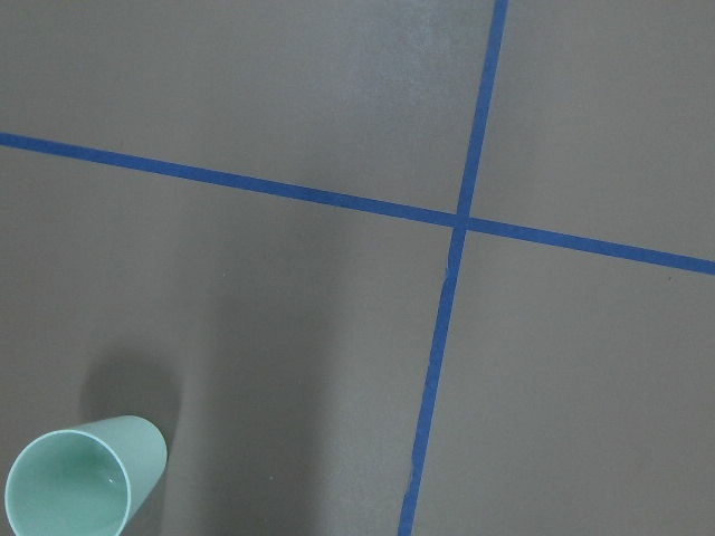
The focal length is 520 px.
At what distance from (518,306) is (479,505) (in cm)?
15.2

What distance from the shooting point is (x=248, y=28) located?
0.40m

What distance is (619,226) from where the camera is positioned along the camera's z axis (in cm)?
39.1

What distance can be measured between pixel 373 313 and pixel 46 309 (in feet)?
0.82

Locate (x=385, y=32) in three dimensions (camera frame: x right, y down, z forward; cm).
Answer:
(2.2, -18.1, 39.9)

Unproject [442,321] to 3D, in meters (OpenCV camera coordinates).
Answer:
(0.065, 0.042, 0.390)

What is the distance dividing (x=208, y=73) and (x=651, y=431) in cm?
43.4

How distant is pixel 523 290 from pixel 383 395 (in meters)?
0.13

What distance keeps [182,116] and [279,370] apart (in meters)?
0.21

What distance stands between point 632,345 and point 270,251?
0.28 m

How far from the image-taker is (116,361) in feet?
1.28

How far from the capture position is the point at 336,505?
386mm

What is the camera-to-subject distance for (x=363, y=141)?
39.6 centimetres

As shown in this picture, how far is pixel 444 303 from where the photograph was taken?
391 millimetres

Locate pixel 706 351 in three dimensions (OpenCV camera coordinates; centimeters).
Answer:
(26.3, 6.4, 38.7)

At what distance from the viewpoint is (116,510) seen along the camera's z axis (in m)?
0.36

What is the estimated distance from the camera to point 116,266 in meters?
0.39

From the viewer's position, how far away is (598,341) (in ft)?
1.27
